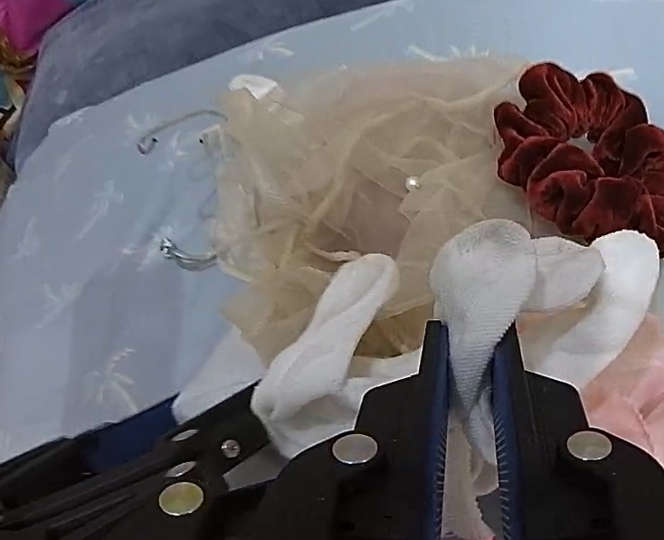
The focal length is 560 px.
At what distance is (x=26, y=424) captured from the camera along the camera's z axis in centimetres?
29.2

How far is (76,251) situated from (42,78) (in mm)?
437

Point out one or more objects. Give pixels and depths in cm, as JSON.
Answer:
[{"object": "white glove", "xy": [482, 286], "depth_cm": 12.2}, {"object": "dark red velvet scrunchie", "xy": [595, 159], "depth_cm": 18.1}]

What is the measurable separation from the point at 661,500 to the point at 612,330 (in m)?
0.07

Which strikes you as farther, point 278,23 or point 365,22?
point 278,23

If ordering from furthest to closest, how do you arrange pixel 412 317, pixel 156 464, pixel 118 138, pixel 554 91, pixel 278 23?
pixel 278 23 → pixel 118 138 → pixel 554 91 → pixel 412 317 → pixel 156 464

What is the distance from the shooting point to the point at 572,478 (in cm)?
7.3

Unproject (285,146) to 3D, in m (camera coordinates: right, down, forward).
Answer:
(-0.018, -0.044, 0.200)

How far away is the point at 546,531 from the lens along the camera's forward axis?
6.6 cm

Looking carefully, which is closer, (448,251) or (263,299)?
(448,251)

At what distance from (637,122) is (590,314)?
0.10 m

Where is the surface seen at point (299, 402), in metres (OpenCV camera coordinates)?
(-0.010, 0.035, 0.148)

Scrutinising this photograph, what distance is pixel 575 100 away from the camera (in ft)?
0.62

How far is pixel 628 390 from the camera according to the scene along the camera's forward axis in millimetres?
131

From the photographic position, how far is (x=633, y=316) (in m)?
0.13

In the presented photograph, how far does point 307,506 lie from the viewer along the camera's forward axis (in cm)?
7.3

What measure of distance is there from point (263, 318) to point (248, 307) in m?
0.01

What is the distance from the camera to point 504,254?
0.12 m
